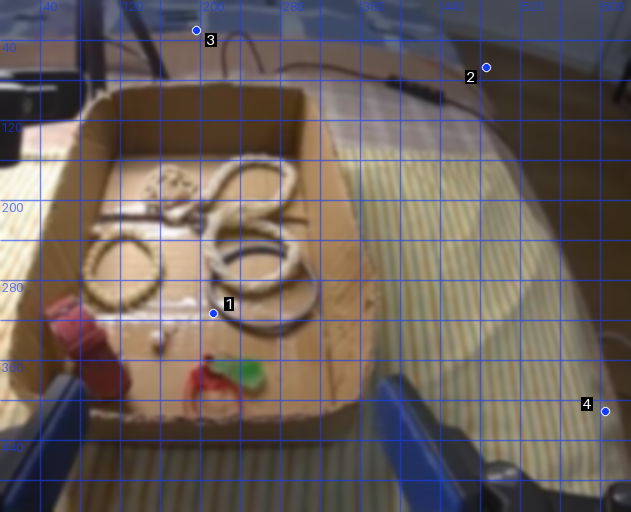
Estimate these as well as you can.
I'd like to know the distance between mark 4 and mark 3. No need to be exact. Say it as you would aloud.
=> Twenty-six inches
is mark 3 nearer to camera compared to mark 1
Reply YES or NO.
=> NO
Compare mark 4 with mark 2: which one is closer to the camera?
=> Mark 4
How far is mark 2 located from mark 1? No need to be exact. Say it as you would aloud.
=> Sixty inches
